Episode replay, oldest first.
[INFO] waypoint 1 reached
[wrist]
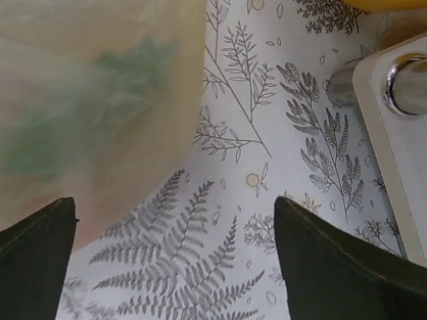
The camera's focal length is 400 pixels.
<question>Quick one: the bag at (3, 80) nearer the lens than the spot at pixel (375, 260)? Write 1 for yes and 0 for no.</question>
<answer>0</answer>
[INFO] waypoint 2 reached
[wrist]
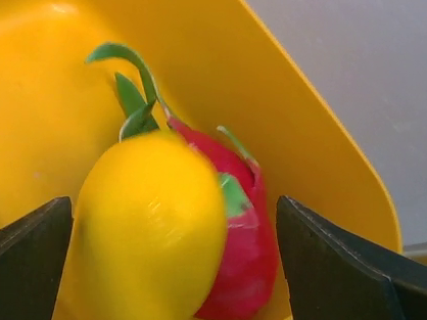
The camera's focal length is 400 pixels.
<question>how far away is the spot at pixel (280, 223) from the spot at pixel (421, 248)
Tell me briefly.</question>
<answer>Somewhere around 12.9 cm.</answer>
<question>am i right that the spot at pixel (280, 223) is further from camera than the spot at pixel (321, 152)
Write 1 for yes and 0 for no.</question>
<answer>0</answer>
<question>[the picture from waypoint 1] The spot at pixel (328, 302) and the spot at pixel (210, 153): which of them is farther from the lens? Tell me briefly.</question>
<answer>The spot at pixel (210, 153) is the farther one.</answer>
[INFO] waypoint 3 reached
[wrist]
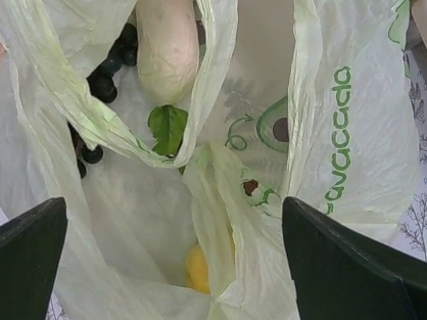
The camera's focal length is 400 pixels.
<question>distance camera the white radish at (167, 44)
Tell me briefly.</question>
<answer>Looks like 31.4 cm.</answer>
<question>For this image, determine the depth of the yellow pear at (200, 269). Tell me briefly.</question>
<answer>Roughly 29.8 cm.</answer>
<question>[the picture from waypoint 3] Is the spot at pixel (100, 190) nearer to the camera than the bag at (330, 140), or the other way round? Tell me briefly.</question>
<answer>Closer: the bag at (330, 140)</answer>
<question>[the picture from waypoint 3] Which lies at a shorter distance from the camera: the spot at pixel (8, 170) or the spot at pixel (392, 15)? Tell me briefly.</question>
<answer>It's the spot at pixel (392, 15).</answer>
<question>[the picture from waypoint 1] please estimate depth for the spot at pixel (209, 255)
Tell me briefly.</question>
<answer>26.2 cm from the camera.</answer>
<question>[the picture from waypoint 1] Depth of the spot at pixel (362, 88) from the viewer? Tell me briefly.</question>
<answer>I'd say 20.0 cm.</answer>
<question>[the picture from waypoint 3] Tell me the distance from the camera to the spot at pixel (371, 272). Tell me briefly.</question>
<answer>The camera is 8.5 cm from the spot at pixel (371, 272).</answer>
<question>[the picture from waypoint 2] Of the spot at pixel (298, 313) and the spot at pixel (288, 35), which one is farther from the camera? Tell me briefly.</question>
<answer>The spot at pixel (288, 35) is the more distant one.</answer>
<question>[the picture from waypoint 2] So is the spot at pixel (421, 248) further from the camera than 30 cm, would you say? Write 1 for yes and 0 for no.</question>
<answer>0</answer>
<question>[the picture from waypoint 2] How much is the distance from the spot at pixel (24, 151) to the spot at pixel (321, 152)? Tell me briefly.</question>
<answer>Straight line: 19.6 cm.</answer>
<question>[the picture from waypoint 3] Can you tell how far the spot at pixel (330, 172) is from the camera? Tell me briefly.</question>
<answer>I'd say 19.9 cm.</answer>
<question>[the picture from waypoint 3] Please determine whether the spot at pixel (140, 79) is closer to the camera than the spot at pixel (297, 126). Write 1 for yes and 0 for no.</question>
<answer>0</answer>
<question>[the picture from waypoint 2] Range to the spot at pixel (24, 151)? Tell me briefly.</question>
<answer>Around 26.7 cm.</answer>
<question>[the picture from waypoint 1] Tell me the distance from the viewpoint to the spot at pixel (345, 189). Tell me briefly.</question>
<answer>I'd estimate 27.0 cm.</answer>
